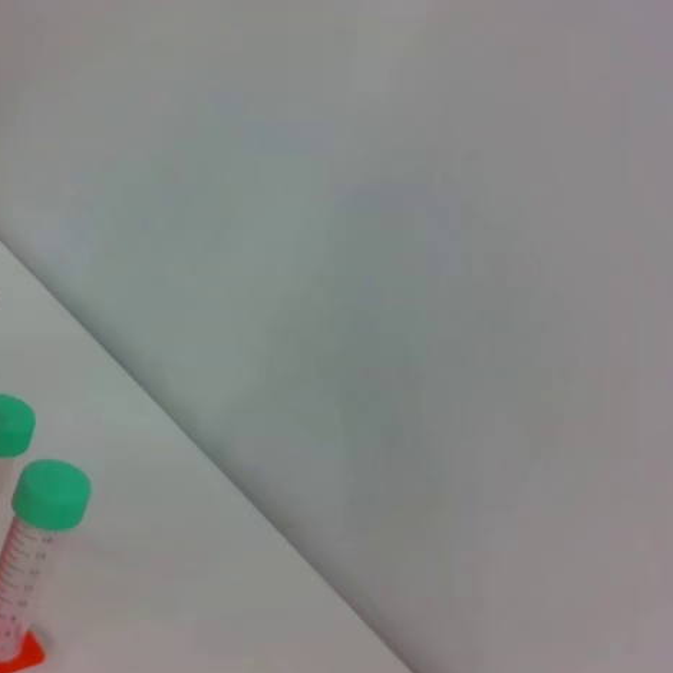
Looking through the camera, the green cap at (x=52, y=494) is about 262 mm away.
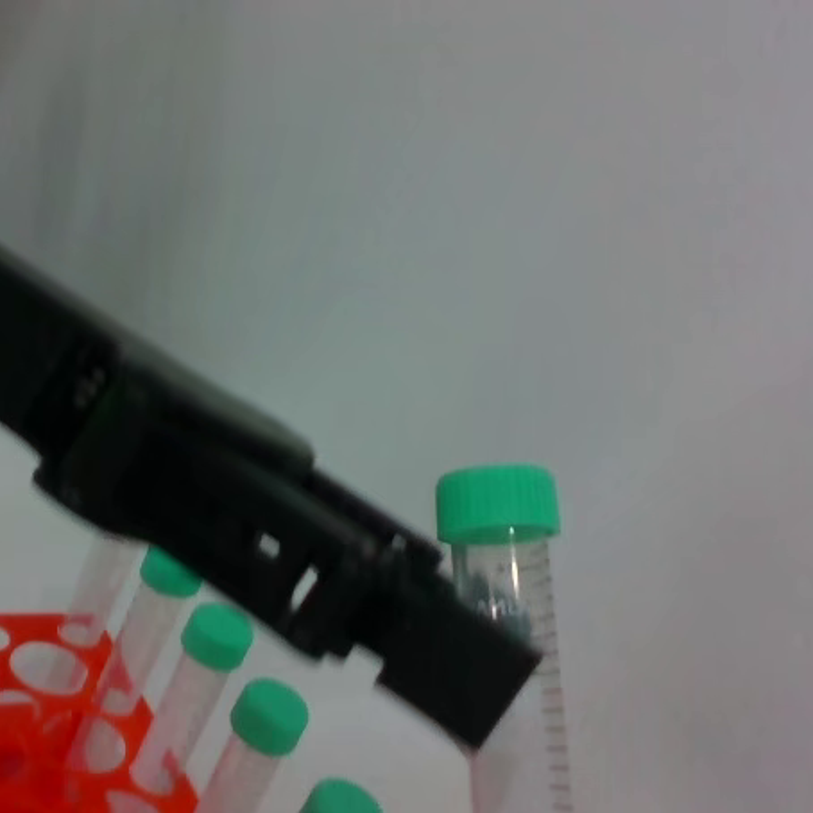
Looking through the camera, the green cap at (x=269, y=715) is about 309 mm away.
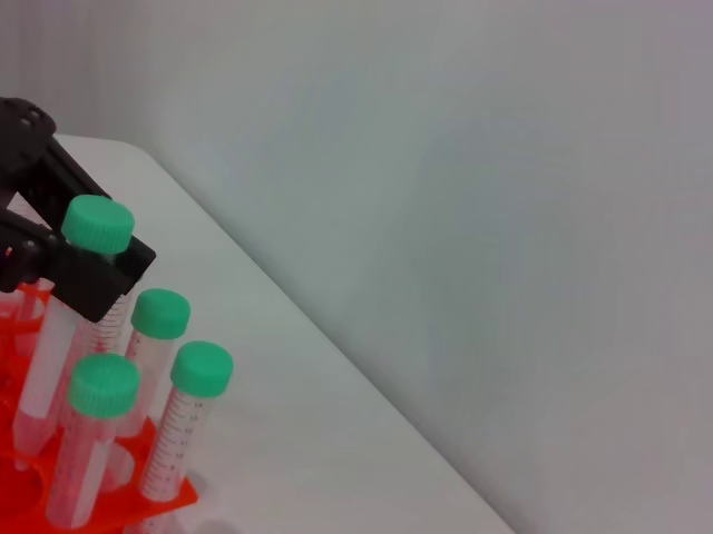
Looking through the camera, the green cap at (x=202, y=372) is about 256 mm away.
